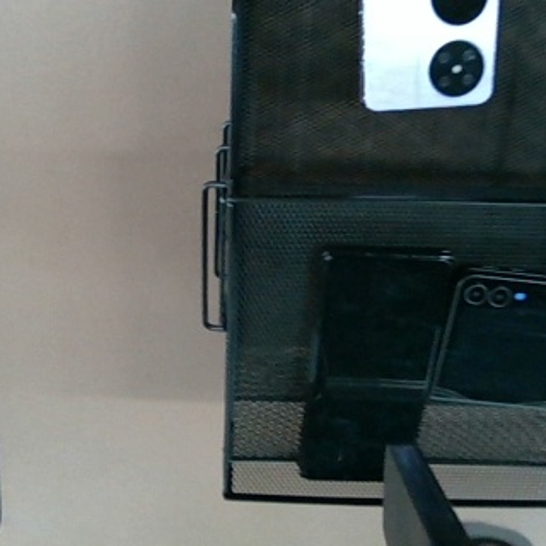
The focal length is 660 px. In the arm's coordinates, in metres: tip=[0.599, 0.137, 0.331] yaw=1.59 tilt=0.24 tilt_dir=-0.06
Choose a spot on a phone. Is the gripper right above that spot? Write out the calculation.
Phone: pixel (512, 325)
Where the gripper would land: (223, 209)
Error right in the image ≈ 0.161 m
Error up in the image ≈ -0.070 m
Image right, in the arm's axes = (cos(yaw), sin(yaw)) = (cos(1.59), sin(1.59)) = (-0.019, 1.000)
Image up, in the arm's axes = (-sin(yaw), cos(yaw)) = (-1.000, -0.019)
Move = error right × image right + error up × image up = 0.161 × (-0.019, 1.000) + (-0.070) × (-1.000, -0.019) = (0.067, 0.162) m
New position = tip + move = (0.599, 0.137) + (0.067, 0.162) = (0.666, 0.299) m
Length of the move = √(0.067² + 0.162²) = 0.175 m
Lined up (within 0.02 m)? 0.175 ≥ 0.02, so no
